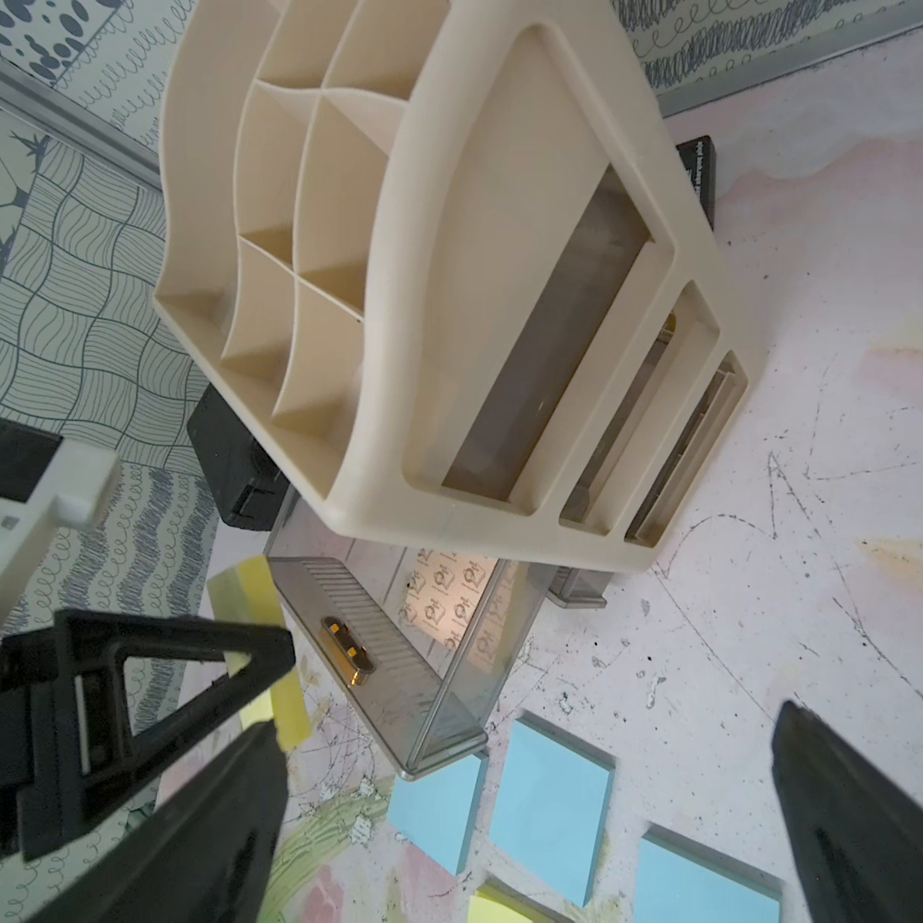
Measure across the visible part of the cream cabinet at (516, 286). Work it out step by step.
Physical size ≈ 28.5 cm
Edges: (158, 286), (731, 286)
Apparent size = 731 − 158 = 573 px
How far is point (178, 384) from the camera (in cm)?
68.0
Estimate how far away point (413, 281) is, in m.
0.12
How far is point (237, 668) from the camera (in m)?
0.21
